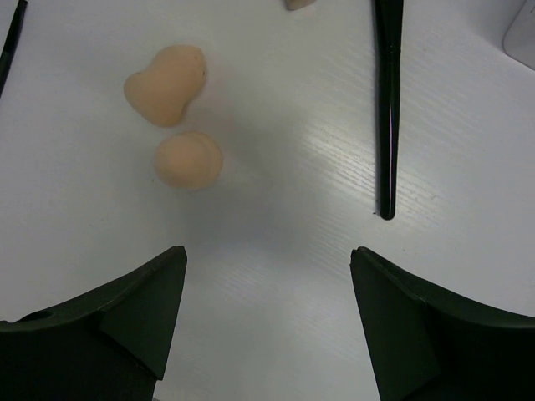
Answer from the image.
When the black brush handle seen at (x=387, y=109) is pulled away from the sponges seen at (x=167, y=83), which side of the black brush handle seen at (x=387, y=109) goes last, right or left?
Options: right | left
left
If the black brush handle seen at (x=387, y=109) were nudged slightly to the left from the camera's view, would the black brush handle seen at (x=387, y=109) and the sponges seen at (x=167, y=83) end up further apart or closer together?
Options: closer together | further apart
closer together
